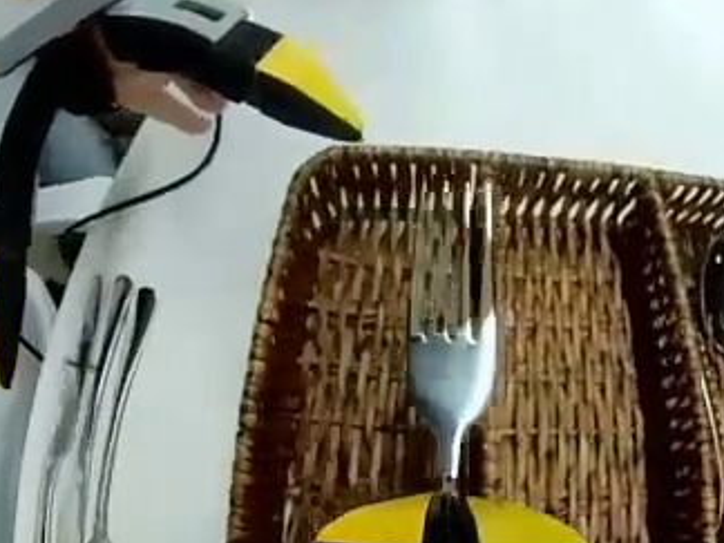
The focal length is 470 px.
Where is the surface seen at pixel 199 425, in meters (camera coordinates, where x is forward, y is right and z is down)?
(0.169, -0.064, 0.058)

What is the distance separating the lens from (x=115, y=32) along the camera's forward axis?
13.6 centimetres

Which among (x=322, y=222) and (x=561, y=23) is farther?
(x=561, y=23)

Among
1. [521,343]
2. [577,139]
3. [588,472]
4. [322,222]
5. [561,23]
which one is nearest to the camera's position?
[588,472]

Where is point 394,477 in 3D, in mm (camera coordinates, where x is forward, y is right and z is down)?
(153, 10, 71)

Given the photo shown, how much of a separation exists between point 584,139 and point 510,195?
0.269 ft

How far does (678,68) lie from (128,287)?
1.309 feet

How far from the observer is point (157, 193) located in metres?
0.24

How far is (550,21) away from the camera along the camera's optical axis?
0.32m

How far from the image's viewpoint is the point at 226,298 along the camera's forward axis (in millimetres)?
199

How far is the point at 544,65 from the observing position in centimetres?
28.1

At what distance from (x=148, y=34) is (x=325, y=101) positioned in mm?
70

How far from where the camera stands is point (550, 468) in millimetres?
147

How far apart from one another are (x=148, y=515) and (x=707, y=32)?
1.828 feet

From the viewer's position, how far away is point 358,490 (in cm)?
15.2

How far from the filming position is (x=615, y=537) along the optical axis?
0.13m

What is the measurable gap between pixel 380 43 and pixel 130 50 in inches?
7.91

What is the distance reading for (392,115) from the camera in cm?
25.6

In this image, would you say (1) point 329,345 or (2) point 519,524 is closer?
(2) point 519,524

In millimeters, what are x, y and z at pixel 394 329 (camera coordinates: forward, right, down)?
(184, 13, 22)

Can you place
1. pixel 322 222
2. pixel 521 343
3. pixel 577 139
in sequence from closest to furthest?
pixel 521 343 → pixel 322 222 → pixel 577 139

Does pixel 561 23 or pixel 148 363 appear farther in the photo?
pixel 561 23

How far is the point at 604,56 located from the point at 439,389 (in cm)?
29.8
